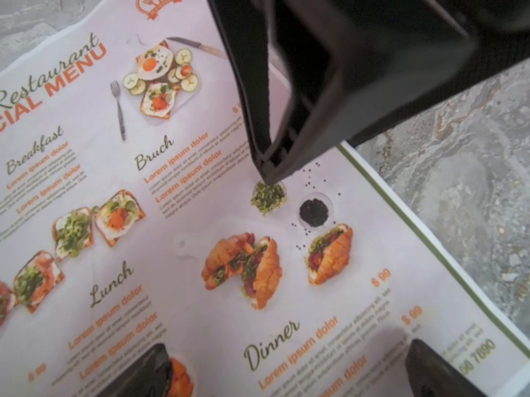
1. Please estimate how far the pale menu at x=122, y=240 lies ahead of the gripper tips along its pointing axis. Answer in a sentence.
The pale menu at x=122, y=240 lies ahead of the gripper tips, along the gripper axis, by 0.043 meters.
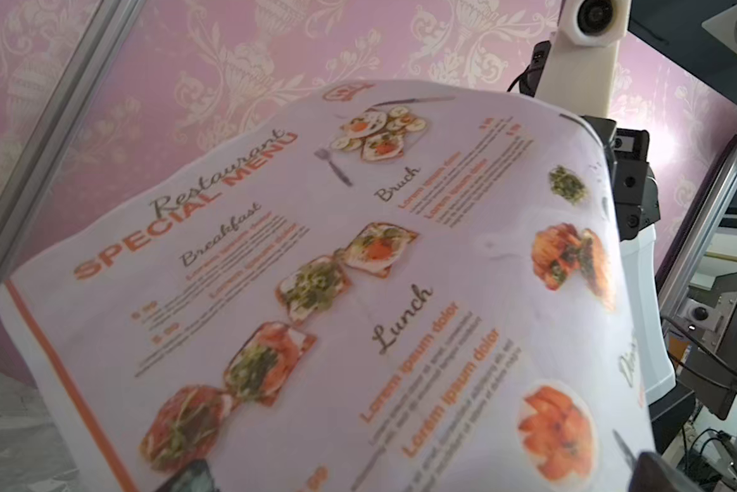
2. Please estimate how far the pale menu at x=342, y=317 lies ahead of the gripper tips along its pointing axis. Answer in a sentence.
The pale menu at x=342, y=317 lies ahead of the gripper tips, along the gripper axis, by 0.048 meters.
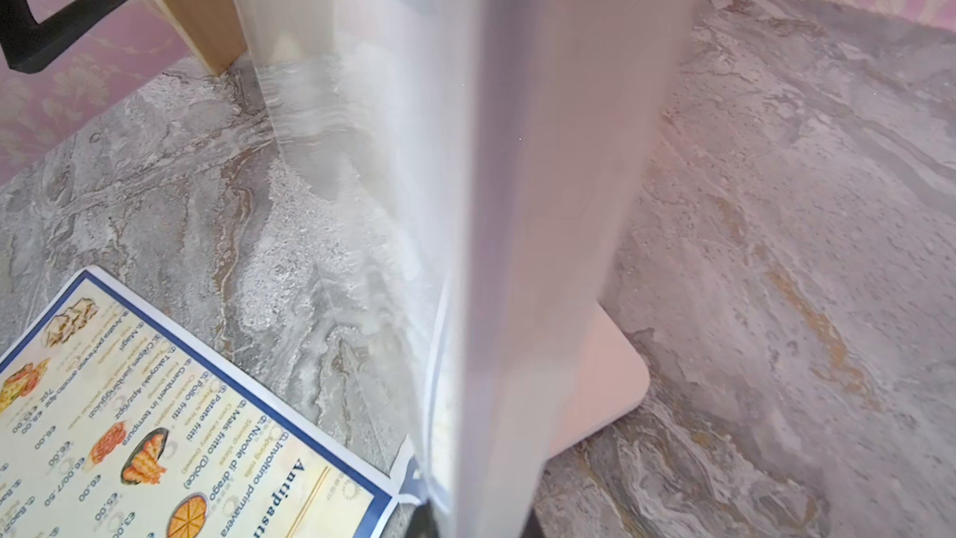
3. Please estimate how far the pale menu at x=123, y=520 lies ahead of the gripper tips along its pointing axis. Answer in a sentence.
The pale menu at x=123, y=520 lies ahead of the gripper tips, along the gripper axis, by 0.099 meters.
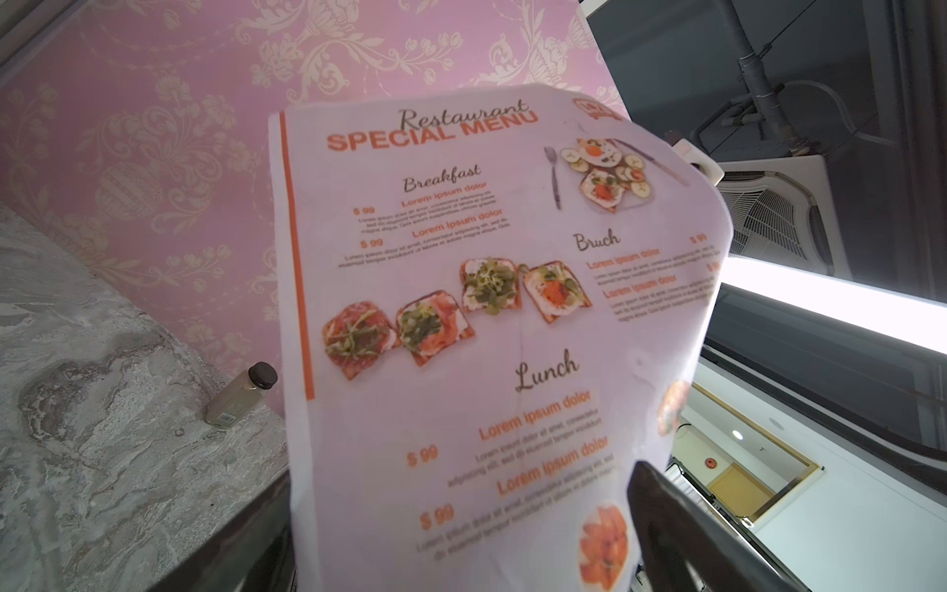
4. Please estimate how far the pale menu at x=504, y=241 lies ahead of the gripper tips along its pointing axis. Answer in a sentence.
The pale menu at x=504, y=241 lies ahead of the gripper tips, along the gripper axis, by 0.067 meters.
